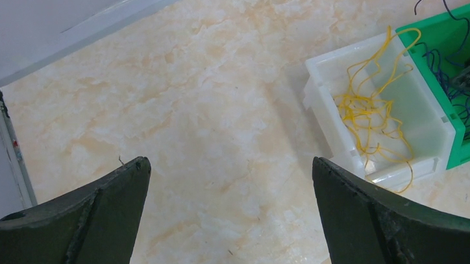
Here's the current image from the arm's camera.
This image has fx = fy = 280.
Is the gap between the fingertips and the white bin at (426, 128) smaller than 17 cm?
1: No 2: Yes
1: No
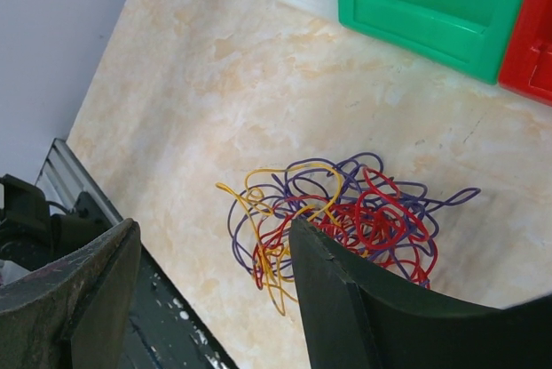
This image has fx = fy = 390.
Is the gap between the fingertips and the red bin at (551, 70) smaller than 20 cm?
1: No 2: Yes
2: Yes
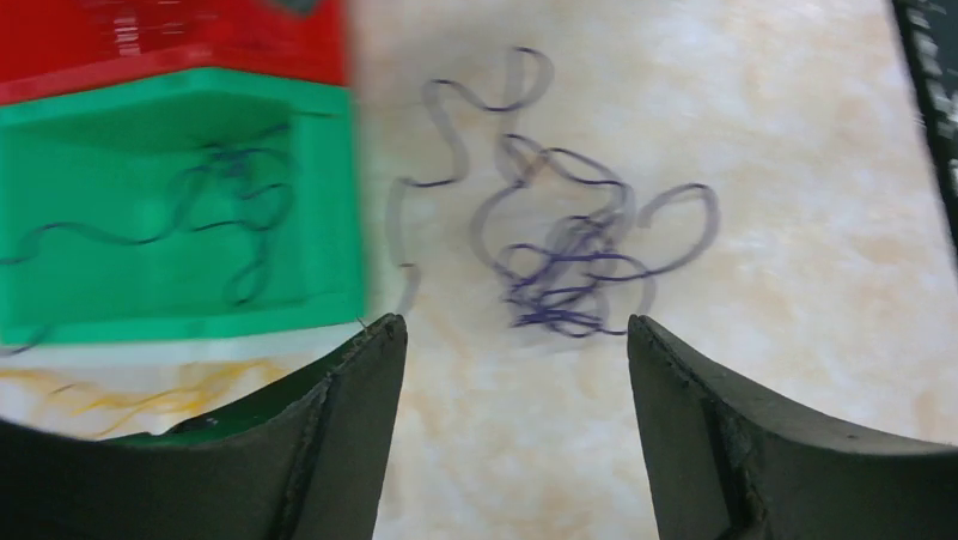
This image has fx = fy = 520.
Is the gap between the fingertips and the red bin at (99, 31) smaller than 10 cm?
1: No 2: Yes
1: No
